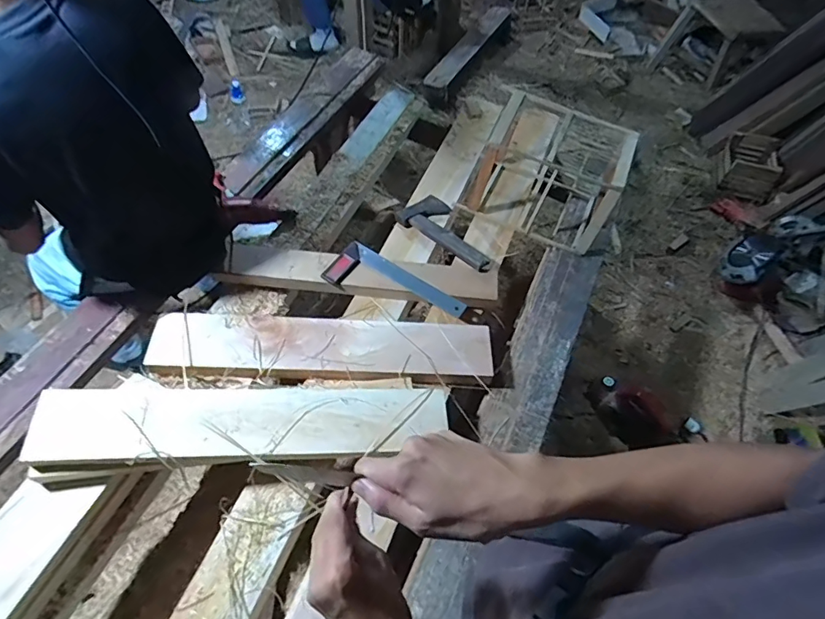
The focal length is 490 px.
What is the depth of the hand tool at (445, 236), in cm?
118.3
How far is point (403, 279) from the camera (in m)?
1.073
